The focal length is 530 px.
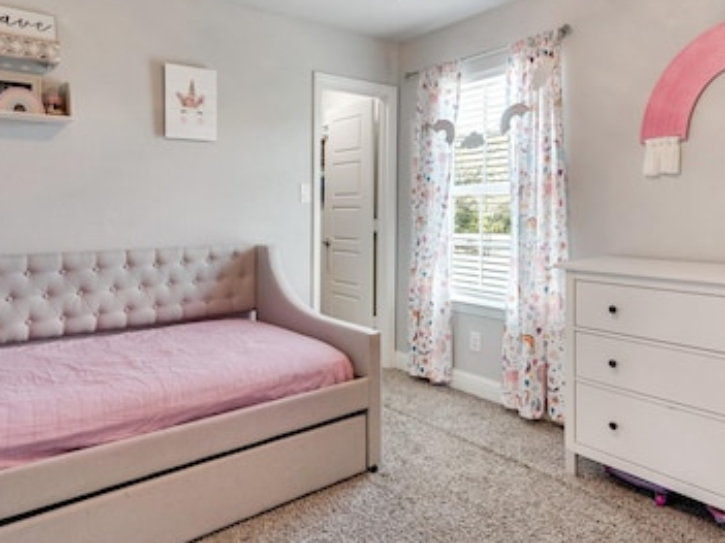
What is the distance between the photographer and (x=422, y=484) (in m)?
2.44

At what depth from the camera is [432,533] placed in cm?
209

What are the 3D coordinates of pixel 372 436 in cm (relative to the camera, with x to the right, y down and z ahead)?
(3, 72, 250)

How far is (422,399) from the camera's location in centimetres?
345

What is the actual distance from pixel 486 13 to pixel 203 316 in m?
2.48

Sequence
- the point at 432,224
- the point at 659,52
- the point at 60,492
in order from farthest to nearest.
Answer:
the point at 432,224, the point at 659,52, the point at 60,492

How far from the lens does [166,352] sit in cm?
231

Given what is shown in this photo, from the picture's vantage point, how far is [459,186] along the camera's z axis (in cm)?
355

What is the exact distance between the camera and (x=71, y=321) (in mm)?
2501

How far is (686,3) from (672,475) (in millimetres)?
2009

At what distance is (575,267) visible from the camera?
2.41m

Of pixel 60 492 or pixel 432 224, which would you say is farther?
pixel 432 224

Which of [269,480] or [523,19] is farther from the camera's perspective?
[523,19]

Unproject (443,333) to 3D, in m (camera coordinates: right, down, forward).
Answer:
(0.51, 0.38, 3.62)

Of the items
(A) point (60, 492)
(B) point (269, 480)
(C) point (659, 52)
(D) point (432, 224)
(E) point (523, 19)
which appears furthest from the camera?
(D) point (432, 224)

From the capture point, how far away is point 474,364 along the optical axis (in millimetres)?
3576

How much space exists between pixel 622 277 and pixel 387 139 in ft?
6.74

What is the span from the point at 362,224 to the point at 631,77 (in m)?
2.04

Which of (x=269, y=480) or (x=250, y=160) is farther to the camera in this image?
(x=250, y=160)

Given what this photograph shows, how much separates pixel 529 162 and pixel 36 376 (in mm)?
2585

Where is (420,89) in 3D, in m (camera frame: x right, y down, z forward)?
(0.38, -1.25, 3.58)

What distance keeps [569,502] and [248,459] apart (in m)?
1.29

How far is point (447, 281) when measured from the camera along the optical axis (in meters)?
3.61
